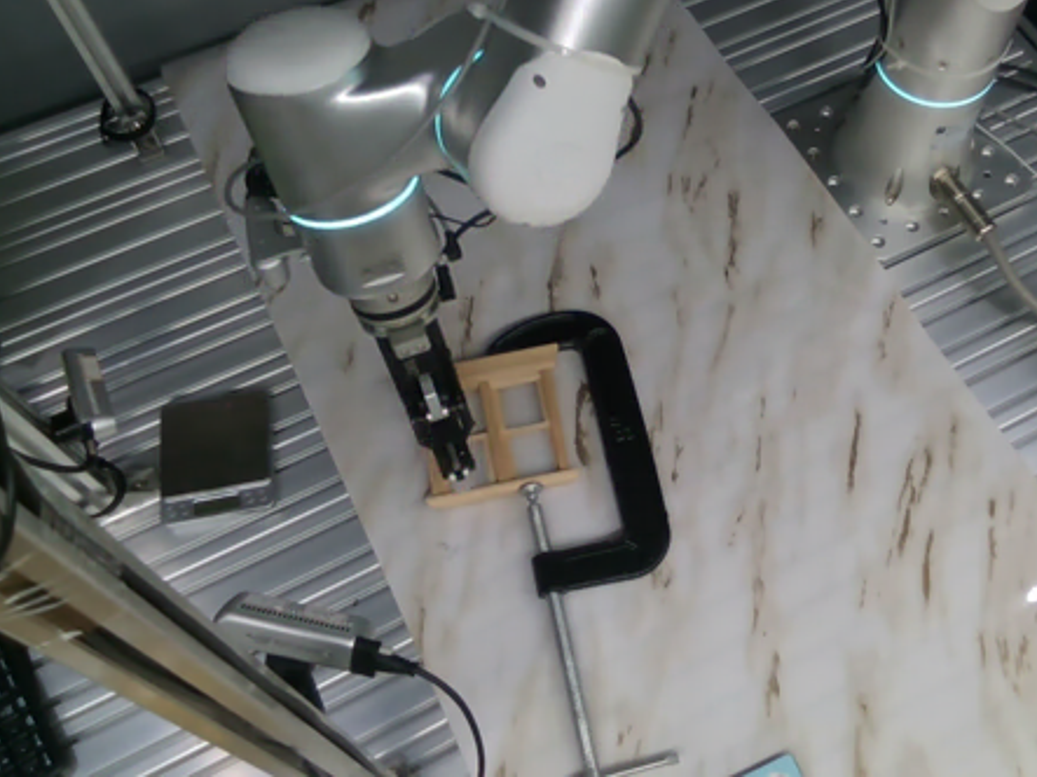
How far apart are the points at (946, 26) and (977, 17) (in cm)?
2.9
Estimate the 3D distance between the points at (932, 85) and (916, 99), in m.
0.03
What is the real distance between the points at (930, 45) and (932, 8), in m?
0.04
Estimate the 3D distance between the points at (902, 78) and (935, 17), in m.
0.09
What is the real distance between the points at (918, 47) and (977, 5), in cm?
7.7
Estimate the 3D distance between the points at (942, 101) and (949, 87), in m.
0.02
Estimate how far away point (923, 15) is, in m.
0.99
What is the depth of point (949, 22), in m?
0.98
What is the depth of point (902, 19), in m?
1.02
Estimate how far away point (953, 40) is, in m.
1.00
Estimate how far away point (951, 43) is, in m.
1.00
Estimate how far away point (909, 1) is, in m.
1.00
